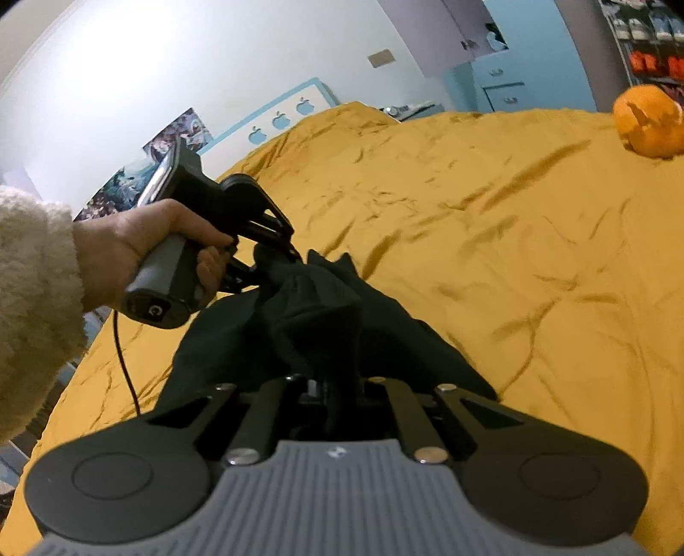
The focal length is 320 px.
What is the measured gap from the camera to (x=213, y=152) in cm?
180.6

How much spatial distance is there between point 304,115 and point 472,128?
5.061 feet

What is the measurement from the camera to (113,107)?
1518mm

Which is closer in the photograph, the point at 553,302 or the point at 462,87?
the point at 553,302

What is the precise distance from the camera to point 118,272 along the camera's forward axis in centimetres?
18.3

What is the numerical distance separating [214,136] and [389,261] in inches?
76.68

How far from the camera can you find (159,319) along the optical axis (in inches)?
7.95

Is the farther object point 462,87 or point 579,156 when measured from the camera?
point 462,87

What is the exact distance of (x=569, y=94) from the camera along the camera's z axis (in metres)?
1.011

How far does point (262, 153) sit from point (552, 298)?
1.726 meters

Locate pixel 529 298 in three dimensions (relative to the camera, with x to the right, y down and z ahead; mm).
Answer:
(111, 5, 167)

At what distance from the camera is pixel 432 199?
39.9 centimetres

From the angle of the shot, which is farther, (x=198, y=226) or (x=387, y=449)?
(x=198, y=226)

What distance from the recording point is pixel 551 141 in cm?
31.6

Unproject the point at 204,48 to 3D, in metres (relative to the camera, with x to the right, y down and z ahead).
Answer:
(-0.891, -1.565, 1.504)

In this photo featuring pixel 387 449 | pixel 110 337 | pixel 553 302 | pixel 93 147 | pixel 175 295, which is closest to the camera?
pixel 387 449

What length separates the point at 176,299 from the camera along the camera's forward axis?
195 millimetres

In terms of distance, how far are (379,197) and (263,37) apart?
1883 mm

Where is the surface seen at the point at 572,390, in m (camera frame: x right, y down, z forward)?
(0.099, 0.043, 0.107)

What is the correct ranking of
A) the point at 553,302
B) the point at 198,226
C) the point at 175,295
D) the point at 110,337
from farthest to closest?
the point at 110,337 > the point at 198,226 > the point at 175,295 > the point at 553,302

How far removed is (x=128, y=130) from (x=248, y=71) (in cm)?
90.5

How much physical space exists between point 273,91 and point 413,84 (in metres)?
0.947

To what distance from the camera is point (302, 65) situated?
1691 millimetres
